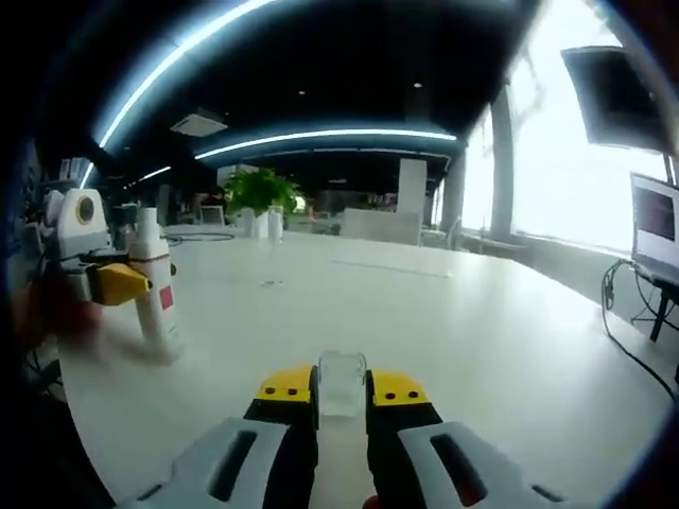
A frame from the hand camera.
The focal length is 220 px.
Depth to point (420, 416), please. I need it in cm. It's 6.1 centimeters away.
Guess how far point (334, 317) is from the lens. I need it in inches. I'd say 10.0 inches.
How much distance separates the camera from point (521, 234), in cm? About 158.5 centimeters from the camera.
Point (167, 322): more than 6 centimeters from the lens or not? yes
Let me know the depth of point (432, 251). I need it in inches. The depth is 37.9 inches.
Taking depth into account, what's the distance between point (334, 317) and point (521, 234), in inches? My estimate is 81.7 inches.
